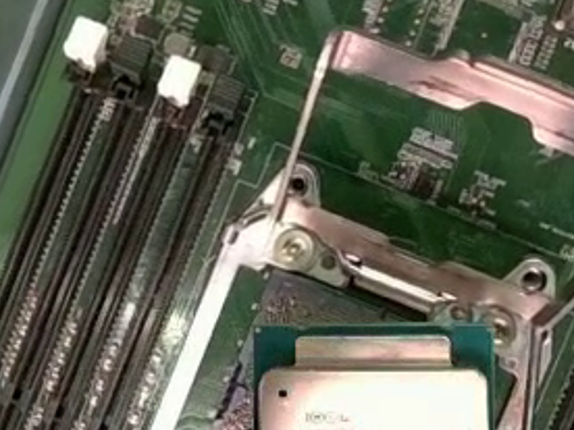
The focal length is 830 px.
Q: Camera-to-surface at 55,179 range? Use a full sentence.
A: The distance between the lens and the surface at 55,179 is 18.3cm.
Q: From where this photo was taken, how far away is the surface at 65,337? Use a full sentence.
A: From the lens, the surface at 65,337 is about 19.0cm away.
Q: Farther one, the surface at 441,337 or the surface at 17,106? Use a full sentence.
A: Of the surface at 441,337 and the surface at 17,106, the one sitting further away is the surface at 17,106.
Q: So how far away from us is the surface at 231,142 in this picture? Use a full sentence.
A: As far as I can tell, the surface at 231,142 is 18.1cm from the camera.
